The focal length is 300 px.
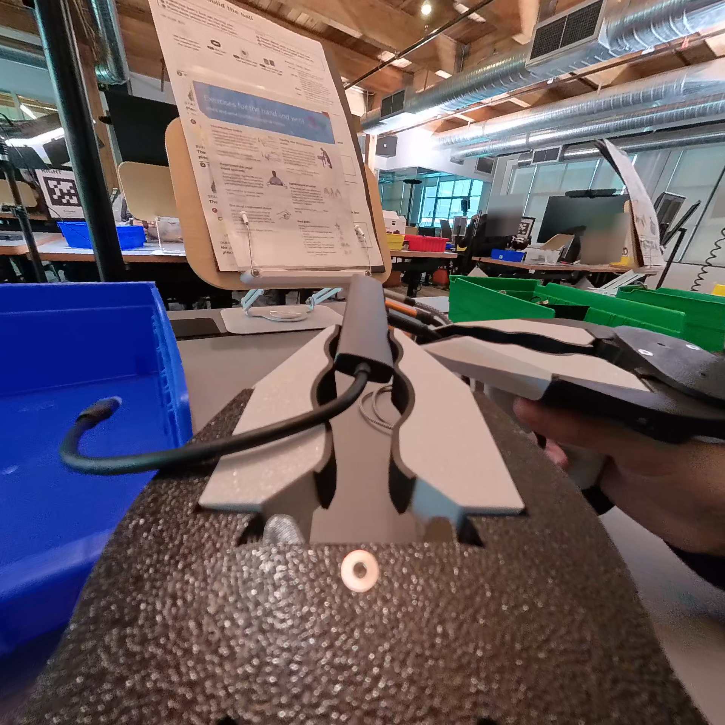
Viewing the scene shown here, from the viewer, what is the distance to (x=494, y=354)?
149 mm

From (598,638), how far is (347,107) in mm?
733

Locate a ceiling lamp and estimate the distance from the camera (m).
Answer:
(426, 8), 3.408 m

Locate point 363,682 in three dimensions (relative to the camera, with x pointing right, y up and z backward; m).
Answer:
(0.000, -0.041, -0.039)

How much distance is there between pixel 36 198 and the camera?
5.912 feet

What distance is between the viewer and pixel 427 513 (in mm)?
69

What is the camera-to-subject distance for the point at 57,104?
1.853 feet

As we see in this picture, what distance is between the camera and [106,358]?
32.3cm

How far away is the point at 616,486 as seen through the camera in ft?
0.543

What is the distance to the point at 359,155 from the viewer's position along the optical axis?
0.558 metres

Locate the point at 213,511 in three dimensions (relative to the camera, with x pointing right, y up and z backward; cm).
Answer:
(-3.1, -3.1, -6.3)

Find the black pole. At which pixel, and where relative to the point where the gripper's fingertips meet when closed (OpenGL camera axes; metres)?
[74, 137], offset (-0.555, 0.419, -0.434)

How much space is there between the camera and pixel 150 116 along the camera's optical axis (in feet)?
3.887

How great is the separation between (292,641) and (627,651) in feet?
0.161

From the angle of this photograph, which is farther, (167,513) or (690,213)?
(690,213)

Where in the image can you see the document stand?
[270,164]

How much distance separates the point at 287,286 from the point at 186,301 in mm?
1756

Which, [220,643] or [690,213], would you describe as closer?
[220,643]

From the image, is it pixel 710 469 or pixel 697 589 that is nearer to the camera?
pixel 710 469

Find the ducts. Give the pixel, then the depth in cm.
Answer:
[588,110], 473.0 cm

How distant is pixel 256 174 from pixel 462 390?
49.2 cm
